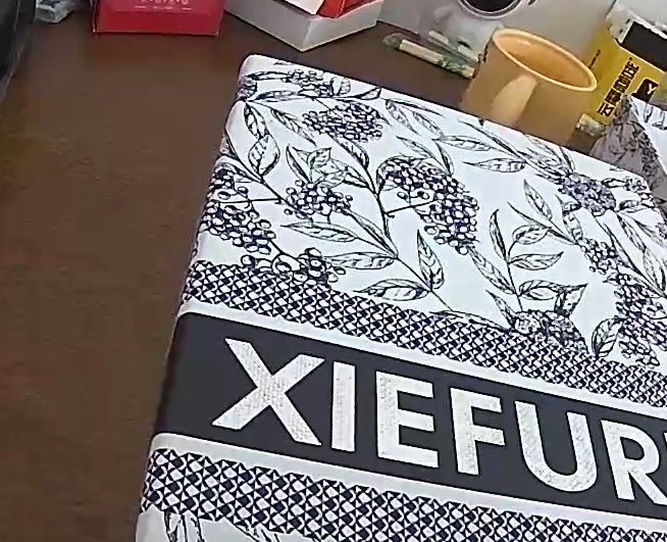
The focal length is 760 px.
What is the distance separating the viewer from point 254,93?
23.0 centimetres

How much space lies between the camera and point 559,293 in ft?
0.666

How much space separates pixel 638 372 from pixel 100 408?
20.7cm

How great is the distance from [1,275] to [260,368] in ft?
0.743

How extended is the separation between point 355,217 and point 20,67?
0.365 metres

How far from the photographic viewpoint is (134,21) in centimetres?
53.3

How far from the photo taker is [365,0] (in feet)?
2.011

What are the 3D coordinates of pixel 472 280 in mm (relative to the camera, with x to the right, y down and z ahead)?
(36, 2, 194)

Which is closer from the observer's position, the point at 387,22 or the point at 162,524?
the point at 162,524

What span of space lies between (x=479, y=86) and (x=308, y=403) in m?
0.471

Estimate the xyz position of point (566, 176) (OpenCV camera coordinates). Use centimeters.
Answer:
(7.9, -3.4, 25.2)

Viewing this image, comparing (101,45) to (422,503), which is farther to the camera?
(101,45)

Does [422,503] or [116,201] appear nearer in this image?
[422,503]

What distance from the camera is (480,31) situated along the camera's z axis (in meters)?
0.677

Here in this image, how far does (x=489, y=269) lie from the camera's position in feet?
0.656

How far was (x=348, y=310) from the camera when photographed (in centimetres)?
17.5

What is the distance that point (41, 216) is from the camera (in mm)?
369

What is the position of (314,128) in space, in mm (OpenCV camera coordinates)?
(-6, -43, 226)

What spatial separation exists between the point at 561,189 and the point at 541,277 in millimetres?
52

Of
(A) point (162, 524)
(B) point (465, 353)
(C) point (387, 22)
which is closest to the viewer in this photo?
(A) point (162, 524)

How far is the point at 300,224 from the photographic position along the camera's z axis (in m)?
0.193

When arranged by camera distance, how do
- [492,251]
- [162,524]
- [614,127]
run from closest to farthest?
[162,524], [492,251], [614,127]

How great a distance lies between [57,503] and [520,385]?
17.9 centimetres
